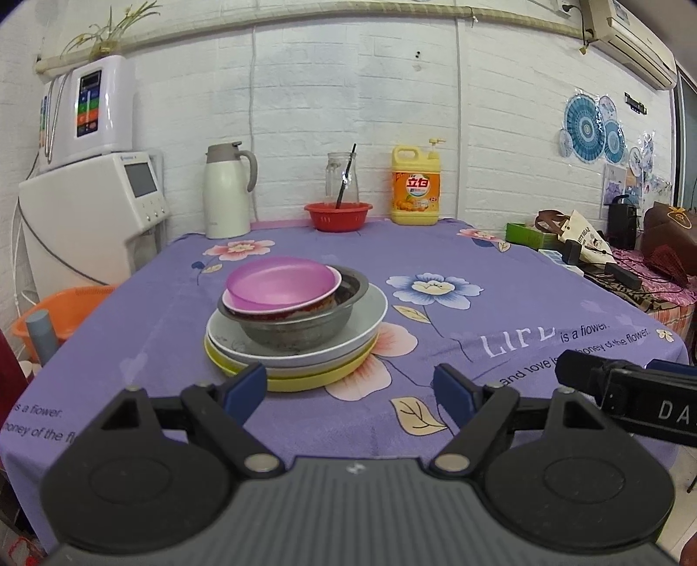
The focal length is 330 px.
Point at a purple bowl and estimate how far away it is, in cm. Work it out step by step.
Pixel: (269, 284)
Opposite edges: (227, 289), (335, 277)
Size in pixels = sqrt((335 - 227)^2 + (289 - 277)^2) = 109 px
True size ≈ 10.3 cm
Distance = focal length * true size / size in pixels = 330 * 10.3 / 109 = 31.2 cm
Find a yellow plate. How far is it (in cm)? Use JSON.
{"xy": [289, 384], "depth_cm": 25.4}
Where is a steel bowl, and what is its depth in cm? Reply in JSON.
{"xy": [291, 335], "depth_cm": 26.3}
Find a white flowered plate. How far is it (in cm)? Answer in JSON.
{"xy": [369, 311], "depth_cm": 31.1}
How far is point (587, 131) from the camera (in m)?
1.057
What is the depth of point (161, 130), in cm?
77.2
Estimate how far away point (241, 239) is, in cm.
79.3
